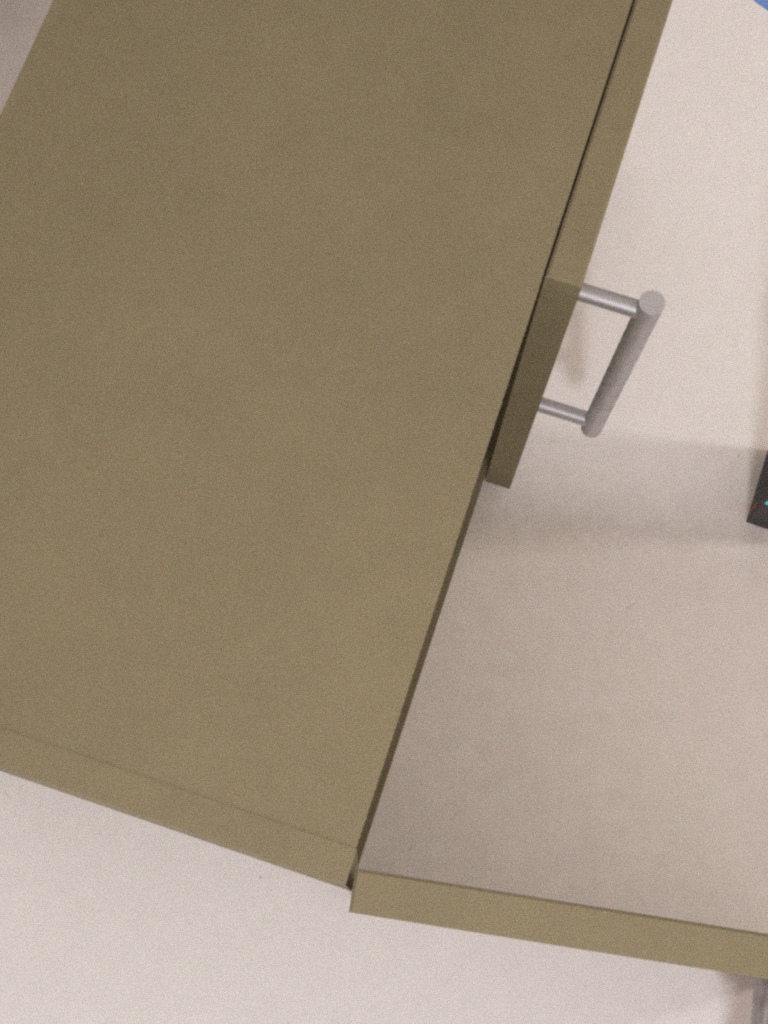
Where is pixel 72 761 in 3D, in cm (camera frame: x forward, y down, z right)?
(46.2, 8.3, -10.3)

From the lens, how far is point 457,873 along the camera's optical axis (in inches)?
27.92

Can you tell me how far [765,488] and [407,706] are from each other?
22.2 centimetres

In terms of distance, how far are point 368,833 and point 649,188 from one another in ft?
1.327

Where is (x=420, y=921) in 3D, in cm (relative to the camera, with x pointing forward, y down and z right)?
(45.0, 13.3, 1.2)

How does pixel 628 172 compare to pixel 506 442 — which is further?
pixel 628 172

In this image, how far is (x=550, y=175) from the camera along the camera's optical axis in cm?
52.4

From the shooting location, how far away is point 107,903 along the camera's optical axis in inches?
27.66

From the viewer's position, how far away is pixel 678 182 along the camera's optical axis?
0.818 m

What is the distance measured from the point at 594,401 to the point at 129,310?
260 mm

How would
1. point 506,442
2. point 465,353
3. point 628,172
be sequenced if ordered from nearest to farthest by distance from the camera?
1. point 465,353
2. point 506,442
3. point 628,172

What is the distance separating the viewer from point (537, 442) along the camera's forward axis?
0.773 meters

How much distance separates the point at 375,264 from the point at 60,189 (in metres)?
0.121

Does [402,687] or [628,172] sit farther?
[628,172]

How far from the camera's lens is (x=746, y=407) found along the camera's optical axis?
0.780 meters

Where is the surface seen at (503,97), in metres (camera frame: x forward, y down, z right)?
(0.532, -0.159, 0.046)

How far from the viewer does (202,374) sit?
50.0 centimetres

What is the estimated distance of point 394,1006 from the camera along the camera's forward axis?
2.269 feet

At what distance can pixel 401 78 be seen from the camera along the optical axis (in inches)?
21.02

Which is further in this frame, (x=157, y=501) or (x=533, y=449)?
(x=533, y=449)

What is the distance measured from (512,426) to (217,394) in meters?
0.211

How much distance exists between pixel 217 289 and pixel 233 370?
32mm

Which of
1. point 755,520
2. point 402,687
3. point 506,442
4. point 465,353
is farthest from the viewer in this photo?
point 755,520
